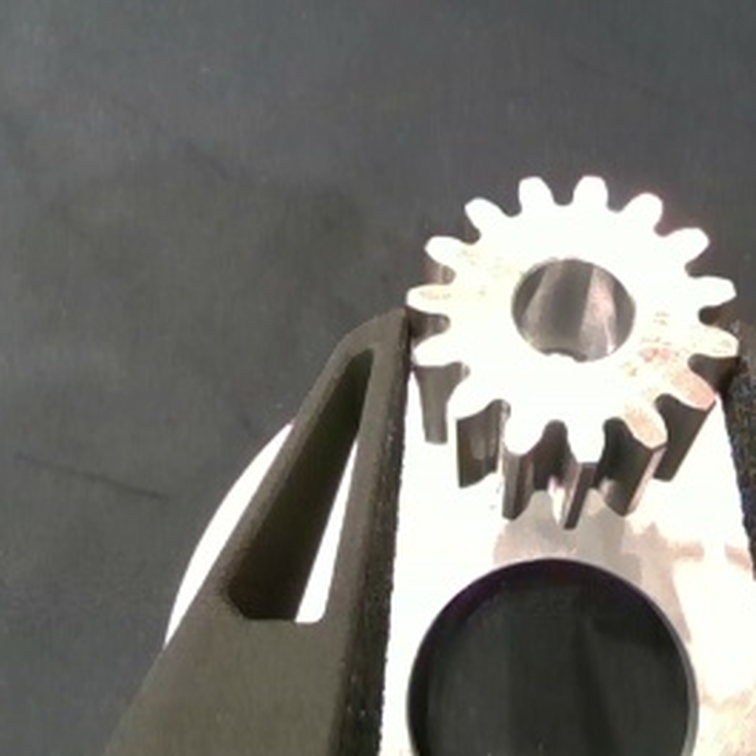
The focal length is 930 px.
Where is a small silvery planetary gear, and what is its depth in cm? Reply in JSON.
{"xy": [523, 363], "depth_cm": 10.9}
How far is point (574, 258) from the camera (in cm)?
11.3
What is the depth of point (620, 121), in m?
0.199
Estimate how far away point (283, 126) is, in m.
0.197
